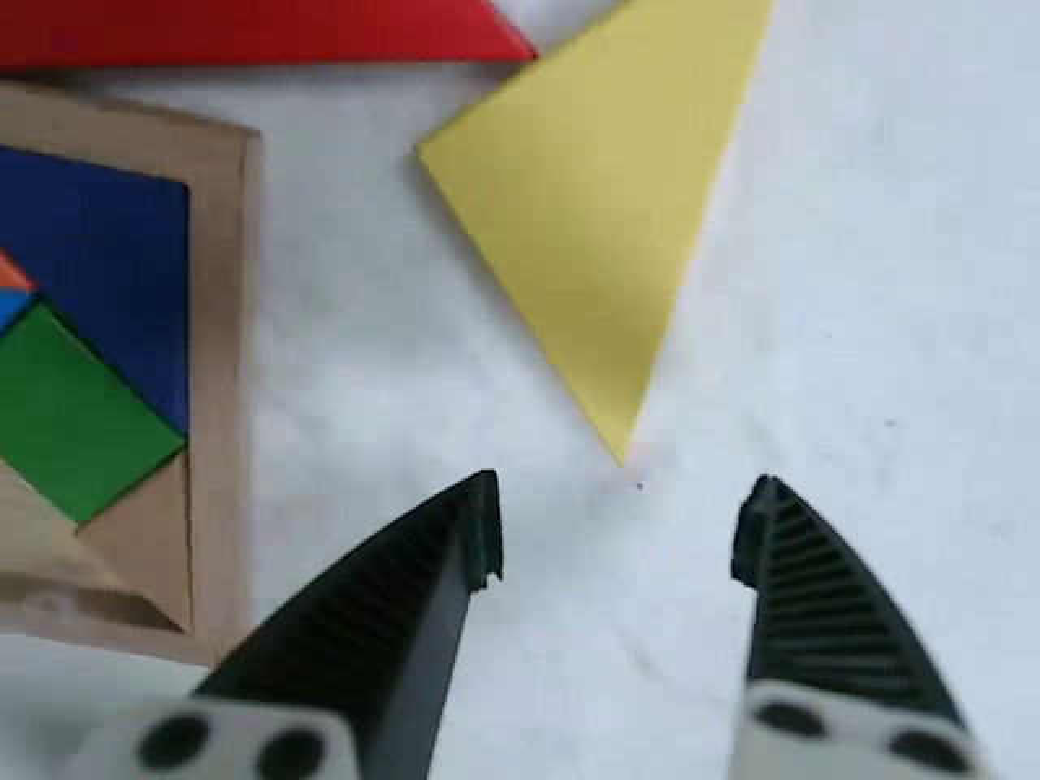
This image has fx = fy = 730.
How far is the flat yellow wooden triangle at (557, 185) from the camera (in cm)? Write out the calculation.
Actual span ≈ 5.0 cm
Edges: (422, 141), (700, 233)
Span in the image = √((700 − 422)² + (233 − 141)²) = 293 px
Depth = focal length × actual span / span in the image = 730 × 5.0 / 293 = 12.5 cm
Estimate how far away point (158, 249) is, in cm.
12.9
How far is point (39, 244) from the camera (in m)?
0.129
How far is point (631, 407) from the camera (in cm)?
14.2
